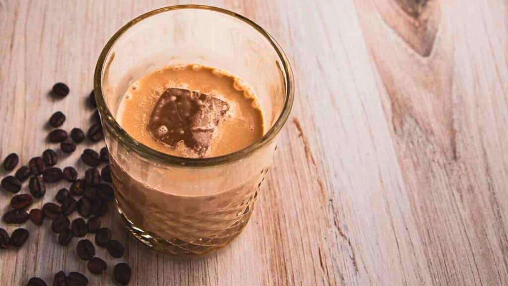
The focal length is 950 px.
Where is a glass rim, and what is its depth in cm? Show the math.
Location: (182, 160)
Opposite edges: (96, 98), (293, 98)
Span in the image = 293 - 96 = 197 px
True span ≈ 8.3 cm
Depth = focal length × true span / span in the image = 950 × 8.3 / 197 = 40.0 cm
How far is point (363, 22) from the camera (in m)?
0.57
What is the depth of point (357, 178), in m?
0.49
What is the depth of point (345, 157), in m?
0.50
